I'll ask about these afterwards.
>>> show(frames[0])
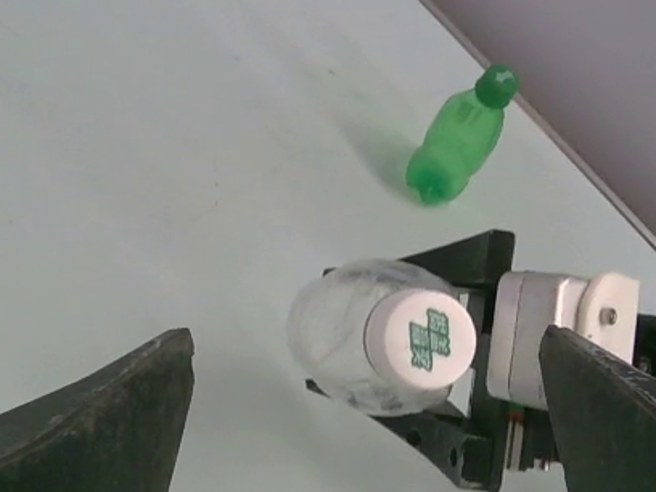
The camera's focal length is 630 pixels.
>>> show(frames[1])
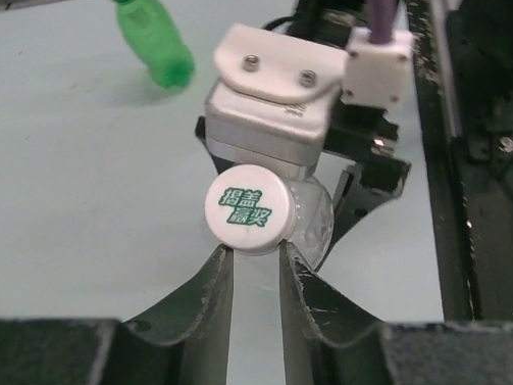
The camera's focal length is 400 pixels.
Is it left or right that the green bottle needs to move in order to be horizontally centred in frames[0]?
left
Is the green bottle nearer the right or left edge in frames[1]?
left
